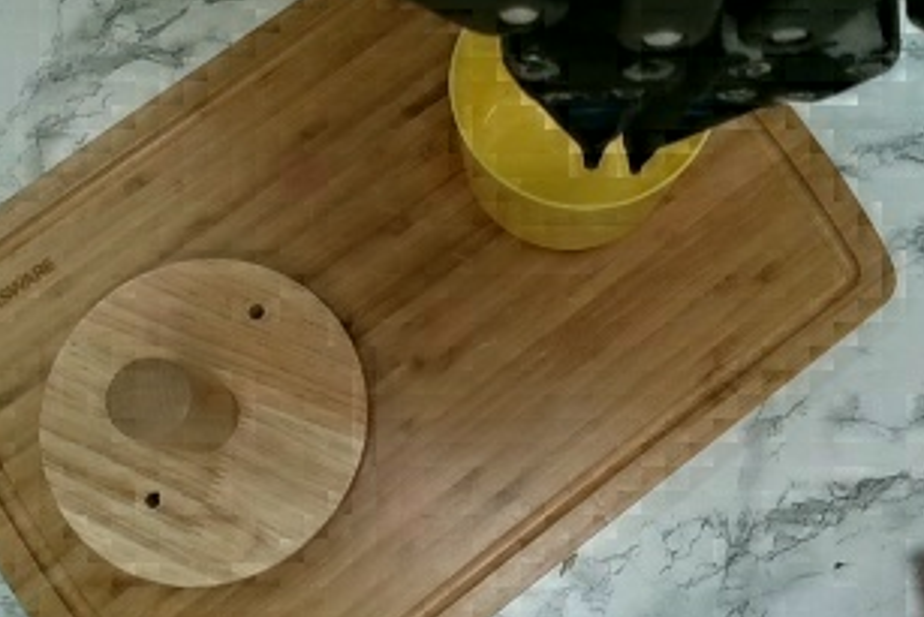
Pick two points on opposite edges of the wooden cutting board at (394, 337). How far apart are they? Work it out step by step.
Physical size ≈ 29.8 cm
Endpoints: (205, 67), (552, 563)
Size in the image = sqrt((552 - 205)^2 + (563 - 67)^2) = 605 px
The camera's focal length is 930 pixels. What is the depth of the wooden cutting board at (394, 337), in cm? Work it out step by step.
Distance from the camera = focal length * physical size / size in the image = 930 * 29.8 / 605 = 45.8 cm
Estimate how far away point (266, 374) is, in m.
0.407
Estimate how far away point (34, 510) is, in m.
0.424
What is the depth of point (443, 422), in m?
0.428
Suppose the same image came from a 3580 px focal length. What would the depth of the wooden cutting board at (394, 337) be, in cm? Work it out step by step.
Distance from the camera = focal length * physical size / size in the image = 3580 * 29.8 / 605 = 176.3 cm
